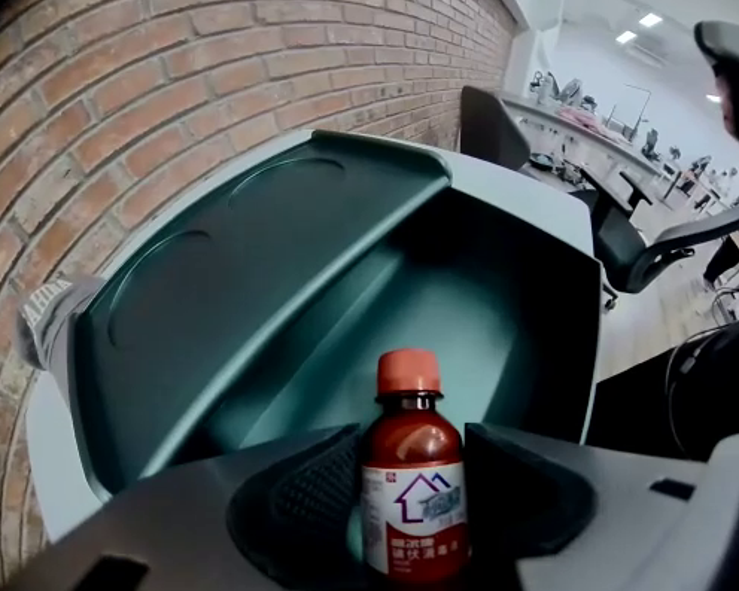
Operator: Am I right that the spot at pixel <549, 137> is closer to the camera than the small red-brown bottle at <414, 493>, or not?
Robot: No.
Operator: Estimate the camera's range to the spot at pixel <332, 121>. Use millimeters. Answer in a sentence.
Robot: Relative to the camera, the spot at pixel <332, 121> sits at a depth of 538 mm.
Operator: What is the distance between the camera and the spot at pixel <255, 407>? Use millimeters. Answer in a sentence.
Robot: From the viewpoint of this photo, the spot at pixel <255, 407> is 118 mm away.
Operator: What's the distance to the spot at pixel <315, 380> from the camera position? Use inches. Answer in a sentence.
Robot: The spot at pixel <315, 380> has a depth from the camera of 5.3 in.
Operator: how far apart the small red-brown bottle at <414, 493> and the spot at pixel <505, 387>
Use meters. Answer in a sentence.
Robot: The distance from the small red-brown bottle at <414, 493> to the spot at pixel <505, 387> is 0.087 m.
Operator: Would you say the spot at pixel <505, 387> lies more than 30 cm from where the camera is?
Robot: No.
